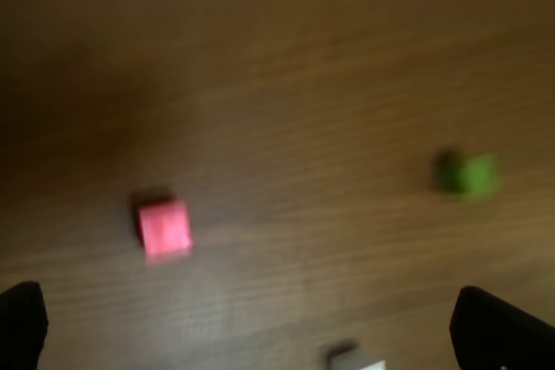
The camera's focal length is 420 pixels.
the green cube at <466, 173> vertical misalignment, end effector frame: down: 8.9 centimetres
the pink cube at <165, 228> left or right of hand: left
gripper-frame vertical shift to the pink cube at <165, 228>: down: 8.1 centimetres
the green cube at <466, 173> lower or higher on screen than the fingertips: higher
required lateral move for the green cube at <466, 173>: right
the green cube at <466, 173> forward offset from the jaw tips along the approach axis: 23.0 centimetres
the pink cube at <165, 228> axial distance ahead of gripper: 14.0 centimetres
